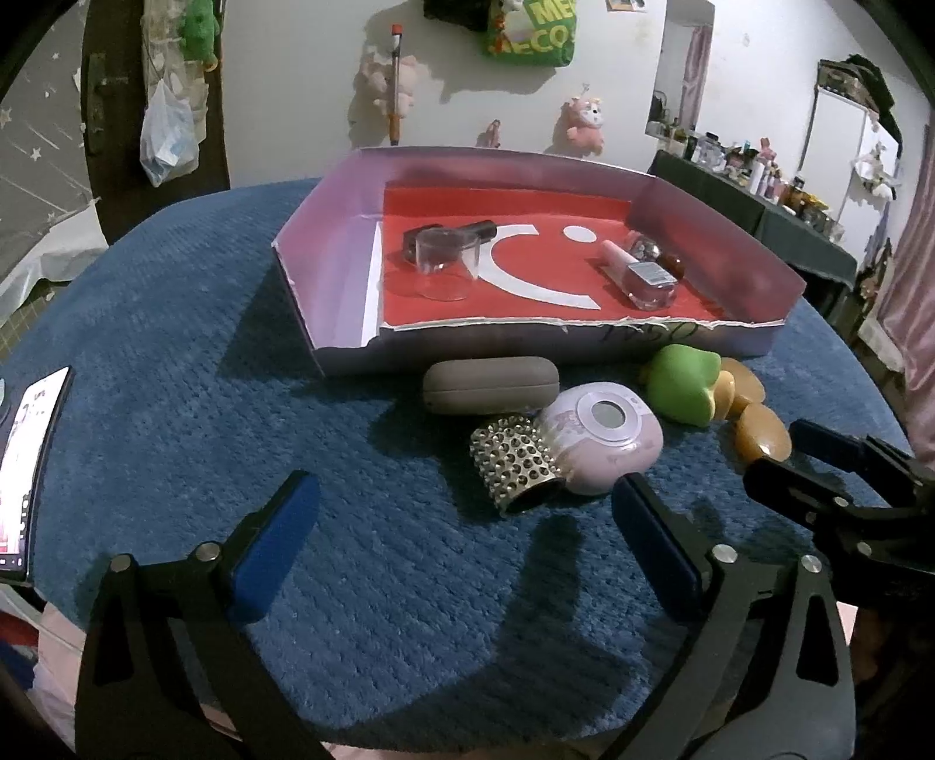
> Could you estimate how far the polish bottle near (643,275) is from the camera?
Around 8.8 in.
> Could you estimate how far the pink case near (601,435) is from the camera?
Around 4.8 in.
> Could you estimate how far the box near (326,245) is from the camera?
Around 7.2 in.
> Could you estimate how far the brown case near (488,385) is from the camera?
Around 4.8 in.
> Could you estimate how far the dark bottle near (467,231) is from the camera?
Around 10.0 in.
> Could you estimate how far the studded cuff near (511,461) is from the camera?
Around 4.7 in.
